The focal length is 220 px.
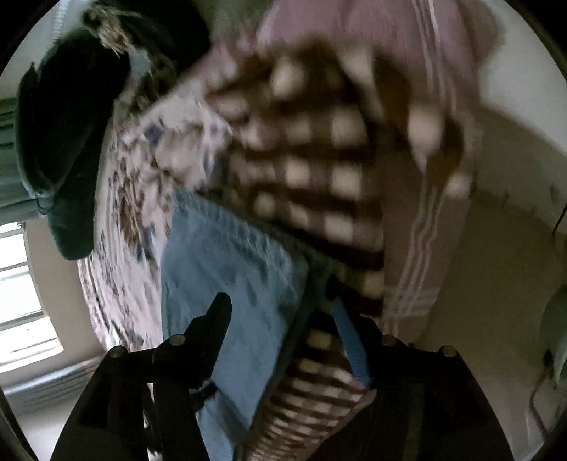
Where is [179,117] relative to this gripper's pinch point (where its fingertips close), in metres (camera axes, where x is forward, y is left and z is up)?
(0.079, 0.122, 0.181)

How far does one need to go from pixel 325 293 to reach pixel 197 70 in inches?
10.57

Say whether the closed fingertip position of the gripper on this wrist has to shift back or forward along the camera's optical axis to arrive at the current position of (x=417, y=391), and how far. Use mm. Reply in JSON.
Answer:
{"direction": "back", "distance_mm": 80}

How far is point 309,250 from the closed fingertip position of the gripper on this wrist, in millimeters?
33

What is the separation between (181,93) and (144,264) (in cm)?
26.7

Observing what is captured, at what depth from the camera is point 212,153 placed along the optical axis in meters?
0.189

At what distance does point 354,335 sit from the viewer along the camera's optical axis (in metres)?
0.085

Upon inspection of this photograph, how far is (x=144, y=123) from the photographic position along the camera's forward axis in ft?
0.852

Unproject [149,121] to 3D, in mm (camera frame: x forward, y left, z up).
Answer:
(250, 201, 179)

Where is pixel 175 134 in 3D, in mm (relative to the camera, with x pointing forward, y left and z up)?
(216, 127, 125)

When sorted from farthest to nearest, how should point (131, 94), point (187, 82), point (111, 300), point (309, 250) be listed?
point (111, 300) > point (131, 94) > point (187, 82) > point (309, 250)

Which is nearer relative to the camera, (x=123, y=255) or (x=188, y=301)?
(x=188, y=301)

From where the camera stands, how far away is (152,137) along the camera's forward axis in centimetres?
24.7

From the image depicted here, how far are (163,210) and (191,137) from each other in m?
0.101

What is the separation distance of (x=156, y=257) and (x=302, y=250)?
0.815 ft

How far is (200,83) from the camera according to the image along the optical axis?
0.609 ft

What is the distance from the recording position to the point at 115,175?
1.153ft

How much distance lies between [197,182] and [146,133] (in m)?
0.166

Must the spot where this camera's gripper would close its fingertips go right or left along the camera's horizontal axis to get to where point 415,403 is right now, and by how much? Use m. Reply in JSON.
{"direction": "right", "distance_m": 0.042}

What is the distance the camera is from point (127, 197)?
0.318m

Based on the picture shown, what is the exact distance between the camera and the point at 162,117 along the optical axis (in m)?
0.229

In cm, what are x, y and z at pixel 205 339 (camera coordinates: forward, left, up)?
(8.0, 3.1, -4.1)

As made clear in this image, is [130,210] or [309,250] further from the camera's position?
[130,210]

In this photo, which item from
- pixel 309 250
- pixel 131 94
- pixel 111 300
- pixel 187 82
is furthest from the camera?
pixel 111 300

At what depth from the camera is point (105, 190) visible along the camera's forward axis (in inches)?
16.19

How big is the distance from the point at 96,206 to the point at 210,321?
27.18 inches

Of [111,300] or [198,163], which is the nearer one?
[198,163]
